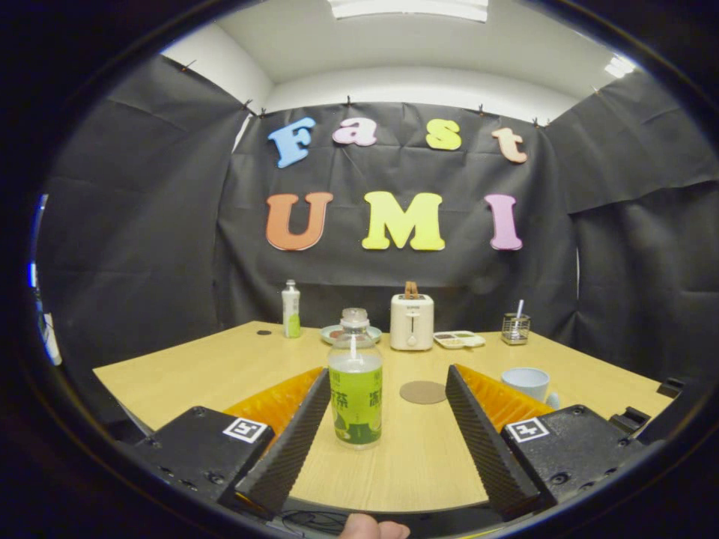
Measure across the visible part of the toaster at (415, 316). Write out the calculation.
True size ~ 12.5 cm
Opposite edges: (390, 316), (434, 317)
Apparent size = sqrt((434 - 390)**2 + (317 - 316)**2) = 44 px
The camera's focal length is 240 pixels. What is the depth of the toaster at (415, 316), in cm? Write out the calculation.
Depth = focal length * true size / apparent size = 240 * 12.5 / 44 = 68.2 cm
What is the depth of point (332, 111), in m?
1.046
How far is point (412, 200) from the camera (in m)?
1.002
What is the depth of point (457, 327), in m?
0.943
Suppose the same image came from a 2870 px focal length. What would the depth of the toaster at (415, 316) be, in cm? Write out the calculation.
Depth = focal length * true size / apparent size = 2870 * 12.5 / 44 = 815.3 cm
